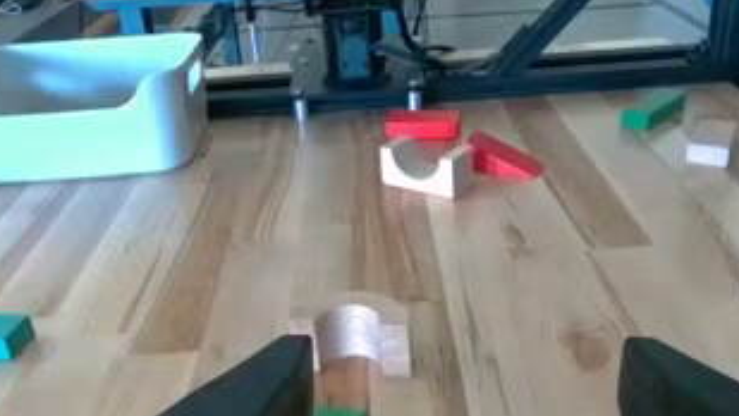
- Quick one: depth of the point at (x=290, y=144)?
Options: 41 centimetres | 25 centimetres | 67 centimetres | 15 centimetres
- 67 centimetres
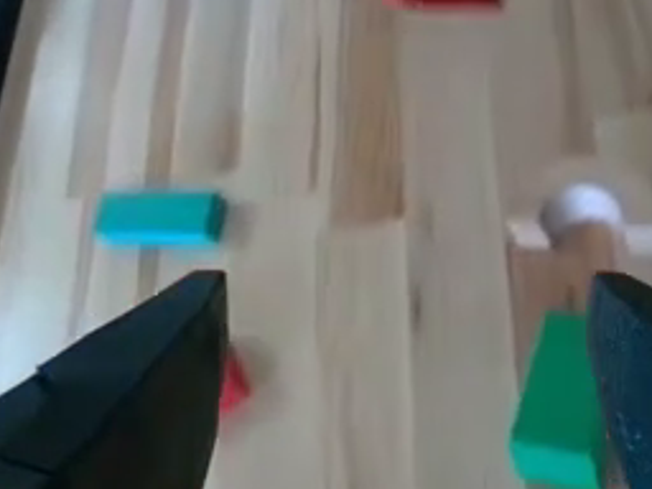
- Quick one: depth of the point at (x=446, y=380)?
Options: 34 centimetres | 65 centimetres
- 34 centimetres
